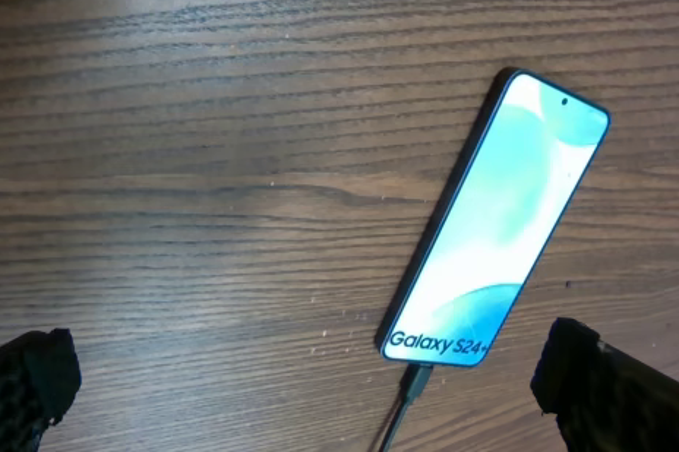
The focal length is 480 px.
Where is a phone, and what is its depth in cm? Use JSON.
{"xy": [542, 127], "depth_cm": 22.7}
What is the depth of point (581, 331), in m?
0.08
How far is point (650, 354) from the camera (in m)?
0.36
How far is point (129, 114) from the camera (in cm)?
16.9
